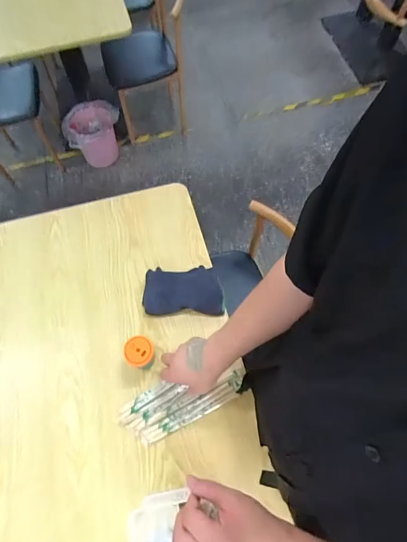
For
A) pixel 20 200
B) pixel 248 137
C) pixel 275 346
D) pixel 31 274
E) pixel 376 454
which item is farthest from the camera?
pixel 248 137

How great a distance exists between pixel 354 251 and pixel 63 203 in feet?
5.54

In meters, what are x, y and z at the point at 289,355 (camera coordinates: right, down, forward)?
(0.107, 0.106, 0.436)

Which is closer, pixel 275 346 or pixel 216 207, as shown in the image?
pixel 275 346

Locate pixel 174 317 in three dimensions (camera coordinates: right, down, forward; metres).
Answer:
(-0.066, 0.103, 0.755)

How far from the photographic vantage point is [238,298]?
1.10 metres

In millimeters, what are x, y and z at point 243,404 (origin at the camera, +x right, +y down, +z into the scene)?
(76, 259, 675)

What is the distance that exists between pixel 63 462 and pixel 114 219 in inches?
21.98

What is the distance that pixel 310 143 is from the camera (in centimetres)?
179.6

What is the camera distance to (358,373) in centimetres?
28.2

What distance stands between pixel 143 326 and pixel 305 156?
1.41 m

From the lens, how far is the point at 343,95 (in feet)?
6.56

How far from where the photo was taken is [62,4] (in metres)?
1.10

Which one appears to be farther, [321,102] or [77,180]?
[321,102]

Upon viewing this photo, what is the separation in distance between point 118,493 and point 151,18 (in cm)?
191.7

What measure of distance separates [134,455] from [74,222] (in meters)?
0.56

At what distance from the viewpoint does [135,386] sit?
2.289ft

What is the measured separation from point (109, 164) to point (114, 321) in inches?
45.60

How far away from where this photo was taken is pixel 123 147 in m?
1.70

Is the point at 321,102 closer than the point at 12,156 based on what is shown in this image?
No

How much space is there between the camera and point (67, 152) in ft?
5.62

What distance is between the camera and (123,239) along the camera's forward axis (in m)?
0.87

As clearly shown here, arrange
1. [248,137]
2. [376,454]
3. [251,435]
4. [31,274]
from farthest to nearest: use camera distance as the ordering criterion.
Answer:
[248,137] > [31,274] > [251,435] > [376,454]
